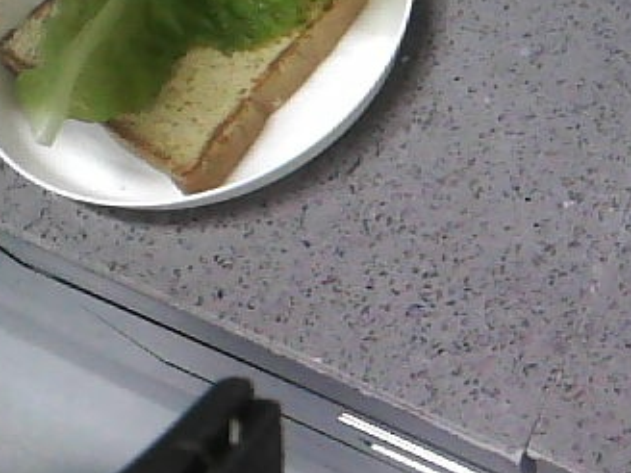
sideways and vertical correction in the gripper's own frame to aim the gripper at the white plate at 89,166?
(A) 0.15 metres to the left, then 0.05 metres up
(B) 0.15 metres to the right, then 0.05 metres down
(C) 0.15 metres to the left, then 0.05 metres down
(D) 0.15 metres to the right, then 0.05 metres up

(C) 0.15 metres to the left, then 0.05 metres down

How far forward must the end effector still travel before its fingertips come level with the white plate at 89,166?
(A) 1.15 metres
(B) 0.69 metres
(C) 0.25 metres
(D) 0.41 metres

(C) 0.25 metres

